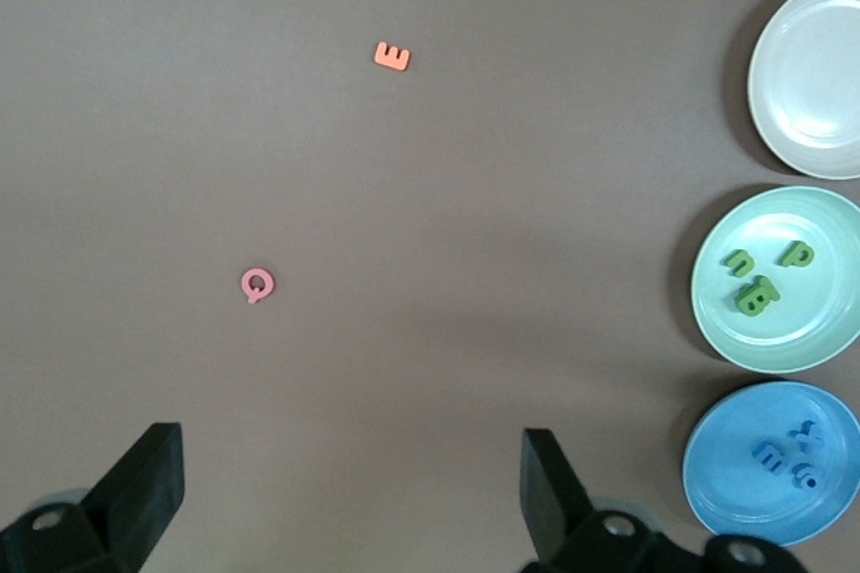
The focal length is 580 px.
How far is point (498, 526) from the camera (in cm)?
65.8
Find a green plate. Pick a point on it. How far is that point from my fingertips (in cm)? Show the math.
Where the fingertips would meet: at (353, 455), depth ≈ 16.4 cm
Green plate: at (786, 334), depth ≈ 61.5 cm
Forward = object depth − fingertip depth = 61.5 − 16.4 = 45.1 cm
Right of the fingertips ≈ 43.9 cm
Down from the fingertips ≈ 4.2 cm
Straight-line distance = √(forward² + right² + down²) = √(45.1² + 43.9² + 4.2²) = 63.1 cm
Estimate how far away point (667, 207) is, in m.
0.599
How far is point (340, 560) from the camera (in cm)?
66.5
